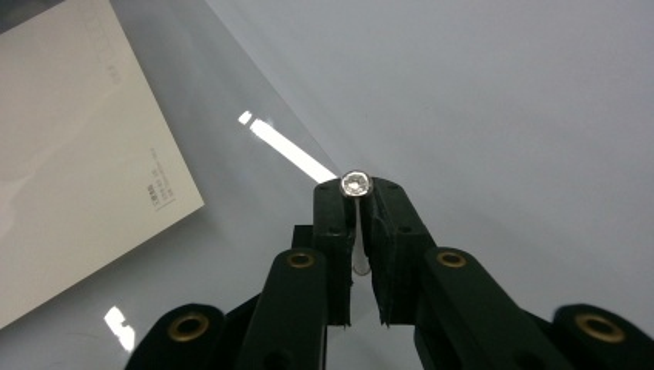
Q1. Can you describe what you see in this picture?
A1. My black gripper fingers are holding a small object with a shiny round end above a glossy pale grey surface, with a cream-coloured sheet or booklet with small printing on the left.

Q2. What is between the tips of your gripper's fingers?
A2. A small object with a shiny round end

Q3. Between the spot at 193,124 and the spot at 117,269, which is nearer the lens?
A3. spot at 117,269

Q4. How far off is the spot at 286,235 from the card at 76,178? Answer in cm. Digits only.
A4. 11.1

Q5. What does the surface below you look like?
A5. Smooth, pale grey and shiny

